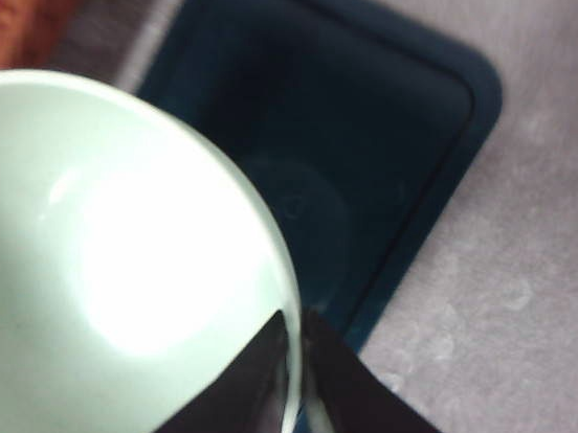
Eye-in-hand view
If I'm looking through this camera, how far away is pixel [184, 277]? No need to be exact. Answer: 0.16 meters.
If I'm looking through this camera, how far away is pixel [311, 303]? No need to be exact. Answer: 0.23 meters.
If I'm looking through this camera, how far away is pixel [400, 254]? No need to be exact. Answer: 0.22 meters.
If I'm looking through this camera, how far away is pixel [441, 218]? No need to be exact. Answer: 0.22 meters.
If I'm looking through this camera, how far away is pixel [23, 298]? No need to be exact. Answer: 0.16 meters.
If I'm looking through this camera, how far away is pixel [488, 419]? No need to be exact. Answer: 0.22 meters.
